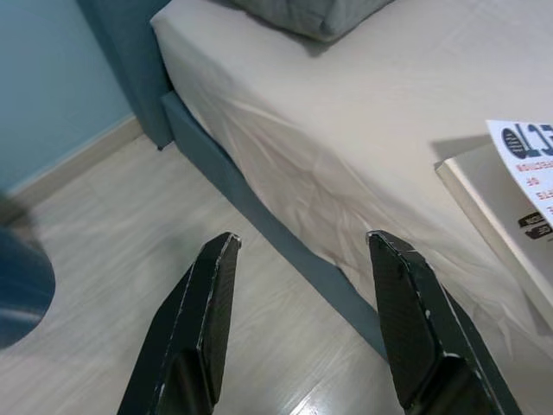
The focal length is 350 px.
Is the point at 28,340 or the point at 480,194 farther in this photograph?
the point at 28,340

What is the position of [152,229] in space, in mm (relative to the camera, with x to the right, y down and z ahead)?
(-306, 51, 829)

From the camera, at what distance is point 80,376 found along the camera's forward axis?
676 mm

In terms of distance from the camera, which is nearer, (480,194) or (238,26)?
(480,194)

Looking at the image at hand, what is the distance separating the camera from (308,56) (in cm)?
51.1

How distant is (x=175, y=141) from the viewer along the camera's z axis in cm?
89.2

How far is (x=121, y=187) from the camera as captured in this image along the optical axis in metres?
0.87

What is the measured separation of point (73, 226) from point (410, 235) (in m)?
0.77

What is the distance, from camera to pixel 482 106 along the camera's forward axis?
17.70 inches

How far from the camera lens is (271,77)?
49.4 centimetres

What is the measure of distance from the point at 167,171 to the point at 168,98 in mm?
217

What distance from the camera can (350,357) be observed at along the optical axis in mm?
722

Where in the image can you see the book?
(518, 203)

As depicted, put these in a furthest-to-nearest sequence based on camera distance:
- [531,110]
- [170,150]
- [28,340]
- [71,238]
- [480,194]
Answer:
[170,150] → [71,238] → [28,340] → [531,110] → [480,194]

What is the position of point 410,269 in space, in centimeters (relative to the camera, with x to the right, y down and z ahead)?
(3.0, 1.4, 8.3)

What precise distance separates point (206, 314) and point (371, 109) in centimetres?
43.4

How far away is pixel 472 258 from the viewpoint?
1.192 ft

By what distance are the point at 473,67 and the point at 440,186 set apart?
0.692 ft

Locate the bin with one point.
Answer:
[20,281]
